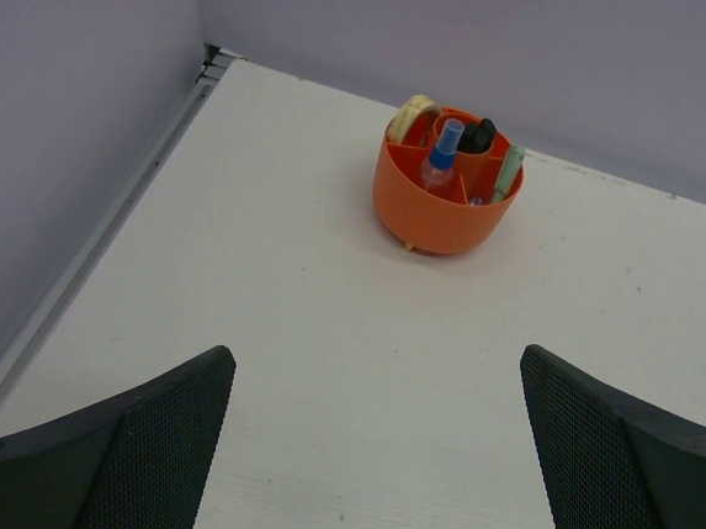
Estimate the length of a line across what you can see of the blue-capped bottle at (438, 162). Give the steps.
Actual span ~ 6.9 cm
Edges: (432, 192), (449, 119)
Span in the image = sqrt((449 - 432)**2 + (192 - 119)**2) = 75 px
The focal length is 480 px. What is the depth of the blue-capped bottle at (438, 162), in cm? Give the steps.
Distance from the camera = focal length * actual span / span in the image = 480 * 6.9 / 75 = 44.2 cm
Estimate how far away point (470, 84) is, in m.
0.652
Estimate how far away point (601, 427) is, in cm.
9.9
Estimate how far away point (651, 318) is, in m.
0.554
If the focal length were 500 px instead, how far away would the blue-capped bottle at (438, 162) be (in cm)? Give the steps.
Distance from the camera = focal length * actual span / span in the image = 500 * 6.9 / 75 = 46.0 cm
